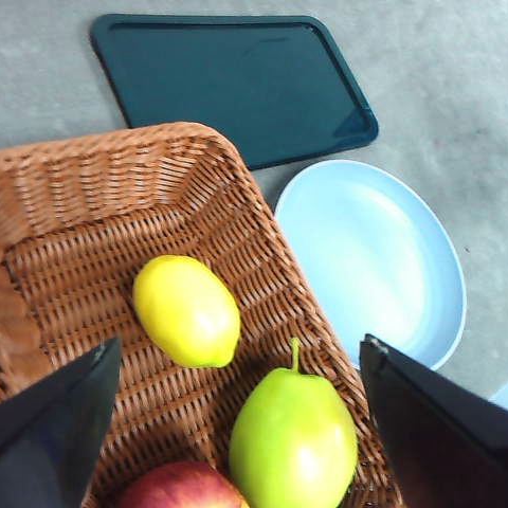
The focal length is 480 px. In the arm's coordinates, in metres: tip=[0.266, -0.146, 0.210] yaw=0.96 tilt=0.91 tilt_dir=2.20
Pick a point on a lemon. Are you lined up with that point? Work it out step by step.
Lemon: at (185, 307)
Spot straight below the gripper: (118, 437)
Error right in the image ≈ 0.022 m
Error up in the image ≈ 0.065 m
Image right, in the arm's axes = (cos(yaw), sin(yaw)) = (cos(0.96), sin(0.96)) = (0.574, 0.819)
Image up, in the arm's axes = (-sin(yaw), cos(yaw)) = (-0.819, 0.574)
Move = error right × image right + error up × image up = 0.022 × (0.574, 0.819) + 0.065 × (-0.819, 0.574) = (-0.041, 0.055) m
Target = tip + move = (0.266, -0.146) + (-0.041, 0.055) = (0.225, -0.091) m
Distance to move = √((-0.041)² + 0.055²) = 0.069 m
Lined up (within 0.02 m)? 0.069 ≥ 0.02, so no
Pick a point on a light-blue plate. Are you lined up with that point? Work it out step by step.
Light-blue plate: at (376, 254)
Spot straight below the gripper: (118, 437)
Error right in the image ≈ 0.221 m
Error up in the image ≈ 0.172 m
Image right, in the arm's axes = (cos(yaw), sin(yaw)) = (cos(0.96), sin(0.96)) = (0.574, 0.819)
Image up, in the arm's axes = (-sin(yaw), cos(yaw)) = (-0.819, 0.574)
Move = error right × image right + error up × image up = 0.221 × (0.574, 0.819) + 0.172 × (-0.819, 0.574) = (-0.014, 0.280) m
Target = tip + move = (0.266, -0.146) + (-0.014, 0.280) = (0.252, 0.134) m
Distance to move = √((-0.014)² + 0.280²) = 0.280 m
Lined up (within 0.02 m)? 0.280 ≥ 0.02, so no
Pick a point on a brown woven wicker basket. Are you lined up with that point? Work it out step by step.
Brown woven wicker basket: at (44, 230)
Spot straight below the gripper: (118, 437)
Error right in the image ≈ -0.064 m
Error up in the image ≈ 0.124 m
Image right, in the arm's axes = (cos(yaw), sin(yaw)) = (cos(0.96), sin(0.96)) = (0.574, 0.819)
Image up, in the arm's axes = (-sin(yaw), cos(yaw)) = (-0.819, 0.574)
Move = error right × image right + error up × image up = -0.064 × (0.574, 0.819) + 0.124 × (-0.819, 0.574) = (-0.138, 0.019) m
Target = tip + move = (0.266, -0.146) + (-0.138, 0.019) = (0.128, -0.127) m
Distance to move = √((-0.138)² + 0.019²) = 0.139 m
Lined up (within 0.02 m)? 0.139 ≥ 0.02, so no
